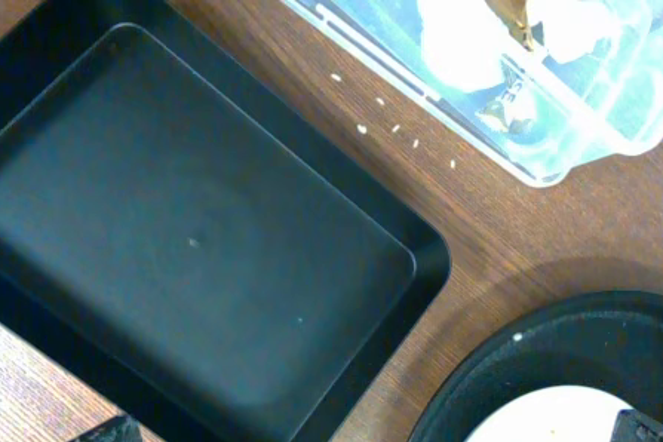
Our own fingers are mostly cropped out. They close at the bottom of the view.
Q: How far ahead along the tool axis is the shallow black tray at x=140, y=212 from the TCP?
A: 8.3 inches
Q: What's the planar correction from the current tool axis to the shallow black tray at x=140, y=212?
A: left 5.9 inches, then down 1.1 inches
